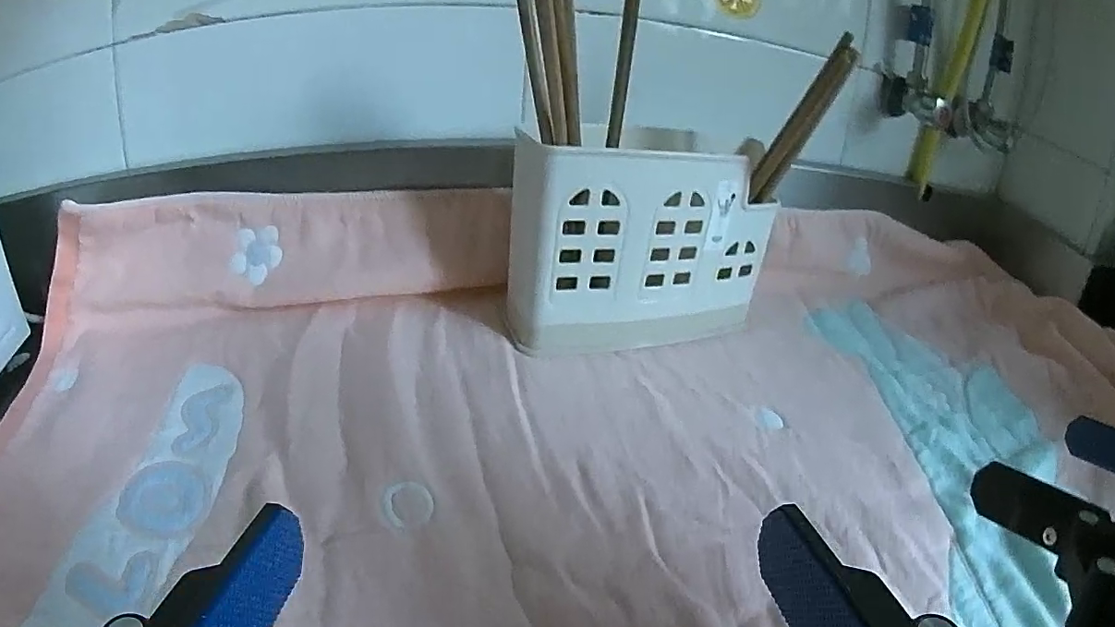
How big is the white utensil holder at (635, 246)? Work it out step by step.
True size: about 16.0 cm
Opposite edges: (638, 348), (648, 128)
Size in pixels = sqrt((648 - 638)^2 + (348 - 128)^2) = 220 px
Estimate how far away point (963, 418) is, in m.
0.353
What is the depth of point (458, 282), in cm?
43.4
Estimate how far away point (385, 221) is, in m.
0.406
